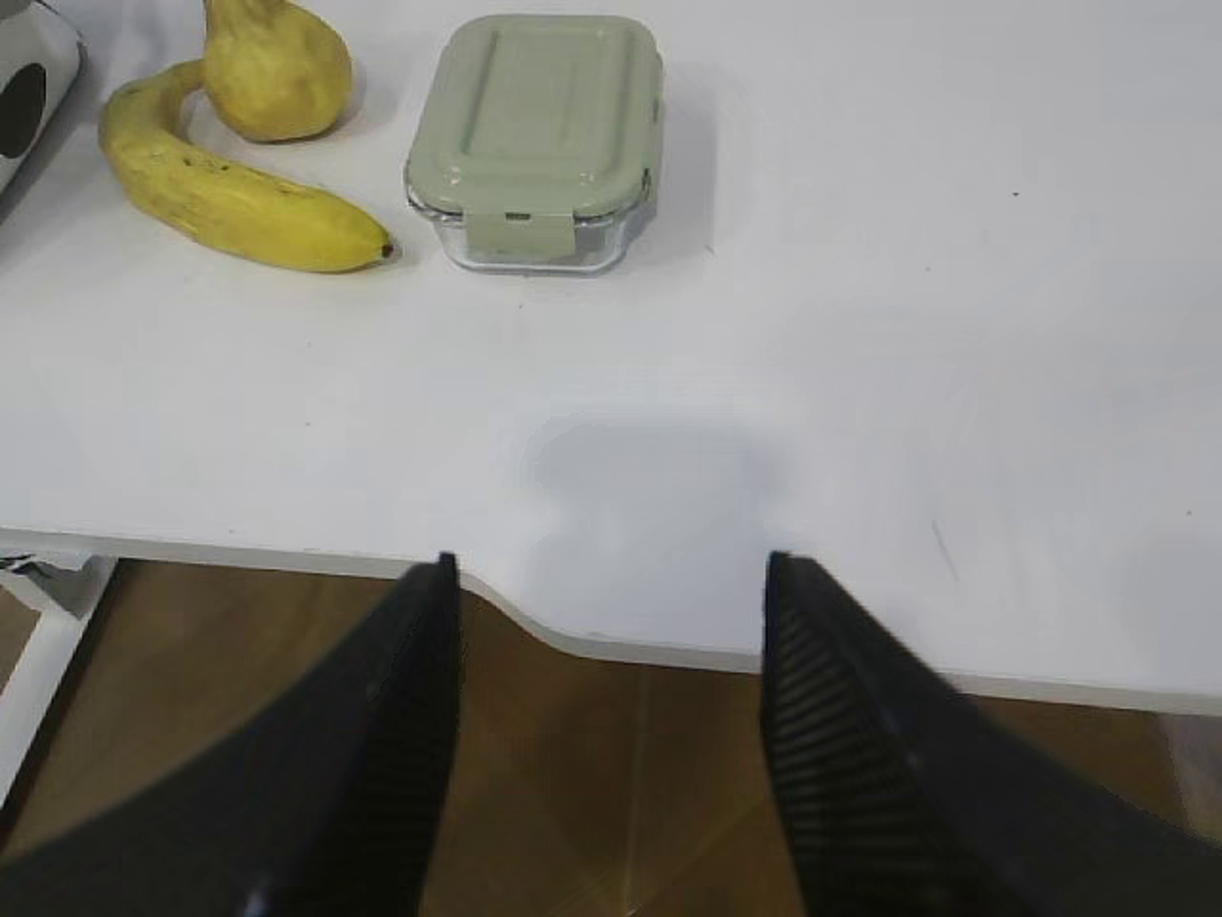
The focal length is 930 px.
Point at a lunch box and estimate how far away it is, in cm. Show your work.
Location: (539, 140)
Opposite edges: (411, 145), (661, 145)
Size in the image = 661 − 411 = 250 px
Physical size ≈ 10.9 cm
Depth = focal length × physical size / size in the image = 930 × 10.9 / 250 = 40.5 cm
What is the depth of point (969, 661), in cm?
32.9
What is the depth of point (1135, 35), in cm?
54.2
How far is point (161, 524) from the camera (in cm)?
36.9
